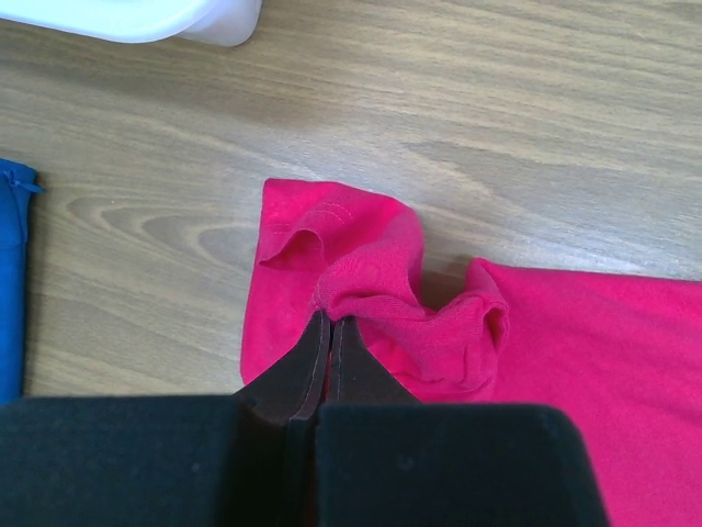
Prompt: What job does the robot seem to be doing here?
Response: Folding or moving a cloth

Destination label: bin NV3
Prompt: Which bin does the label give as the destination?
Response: Bin NV3

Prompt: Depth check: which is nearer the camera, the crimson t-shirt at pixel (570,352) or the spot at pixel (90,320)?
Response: the crimson t-shirt at pixel (570,352)

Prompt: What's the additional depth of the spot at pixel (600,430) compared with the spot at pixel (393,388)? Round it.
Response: 14 cm

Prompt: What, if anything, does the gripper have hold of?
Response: It is pinching a fold of bright pink-red fabric.

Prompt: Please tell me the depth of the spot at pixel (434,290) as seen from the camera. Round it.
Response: 23 cm

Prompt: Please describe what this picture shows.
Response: Seen from above, a dark two-fingered gripper pinches a bright pink-red cloth on a wood-grain surface, with part of a blue item at the left and a white plastic object at the top left.

